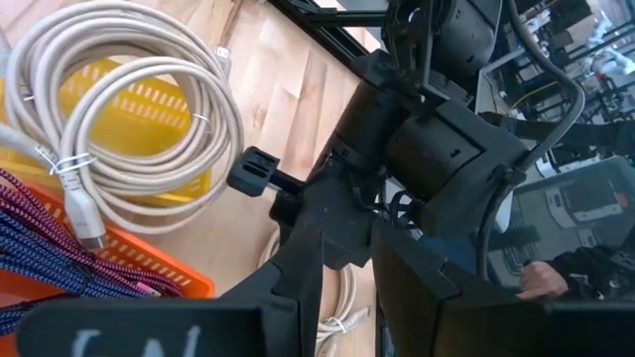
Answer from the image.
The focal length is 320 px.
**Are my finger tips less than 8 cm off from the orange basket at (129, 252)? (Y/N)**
N.

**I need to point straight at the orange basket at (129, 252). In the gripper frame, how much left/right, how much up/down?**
15.4 cm to the left, then 7.6 cm down.

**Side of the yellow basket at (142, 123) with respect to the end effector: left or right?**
Left.

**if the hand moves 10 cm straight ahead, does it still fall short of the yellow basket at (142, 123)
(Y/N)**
Y.

